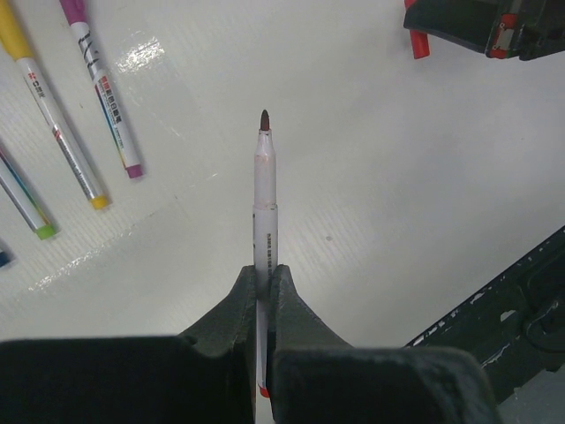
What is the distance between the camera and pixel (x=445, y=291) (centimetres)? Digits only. 31.1
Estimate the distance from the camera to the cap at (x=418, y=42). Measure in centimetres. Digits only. 24.6
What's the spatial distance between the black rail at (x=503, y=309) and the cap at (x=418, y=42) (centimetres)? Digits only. 25.5
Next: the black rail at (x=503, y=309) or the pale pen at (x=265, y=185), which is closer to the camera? pale pen
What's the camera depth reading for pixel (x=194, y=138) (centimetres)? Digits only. 24.2
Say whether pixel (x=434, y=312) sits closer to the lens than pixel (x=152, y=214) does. nope
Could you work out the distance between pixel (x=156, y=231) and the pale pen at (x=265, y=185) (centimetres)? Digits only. 14.3
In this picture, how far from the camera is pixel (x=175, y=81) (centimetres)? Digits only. 23.4
